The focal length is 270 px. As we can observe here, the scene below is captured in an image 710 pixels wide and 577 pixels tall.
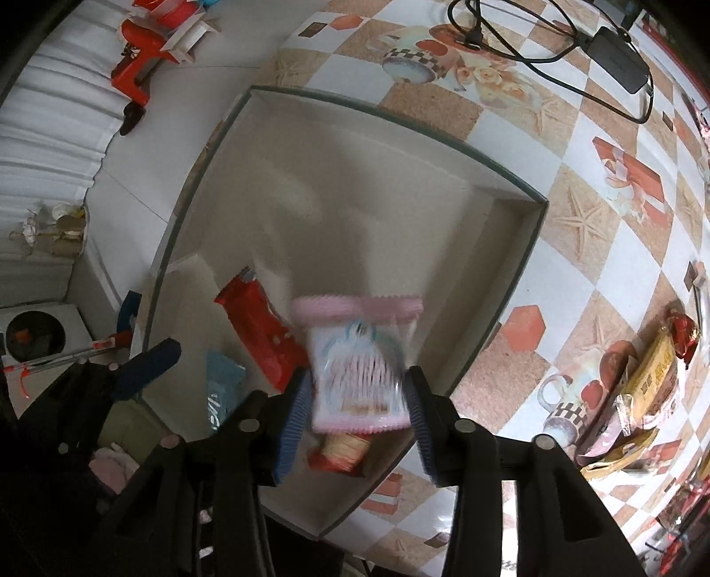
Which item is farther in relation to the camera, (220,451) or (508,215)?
(508,215)

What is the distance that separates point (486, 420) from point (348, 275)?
18.8cm

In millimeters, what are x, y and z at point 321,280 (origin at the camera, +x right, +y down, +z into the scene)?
(-27, -16, 232)

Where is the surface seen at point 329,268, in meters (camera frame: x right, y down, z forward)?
(-0.020, -0.026, 0.230)

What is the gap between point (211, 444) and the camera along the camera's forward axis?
0.064m

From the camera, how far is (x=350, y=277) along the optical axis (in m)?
0.228

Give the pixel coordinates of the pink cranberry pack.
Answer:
[359,377]

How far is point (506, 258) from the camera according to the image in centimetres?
20.2

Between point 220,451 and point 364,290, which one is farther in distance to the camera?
point 364,290

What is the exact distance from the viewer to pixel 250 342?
188mm

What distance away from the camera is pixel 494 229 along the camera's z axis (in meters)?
0.203

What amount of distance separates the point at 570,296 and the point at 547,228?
6.8 centimetres

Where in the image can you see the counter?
(577, 177)

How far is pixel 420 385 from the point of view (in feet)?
0.314

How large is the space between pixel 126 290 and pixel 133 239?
0.769ft

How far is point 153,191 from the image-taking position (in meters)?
0.802

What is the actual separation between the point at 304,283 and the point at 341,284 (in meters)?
0.032

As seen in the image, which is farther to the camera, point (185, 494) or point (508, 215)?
point (508, 215)

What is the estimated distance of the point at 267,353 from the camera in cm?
18.7
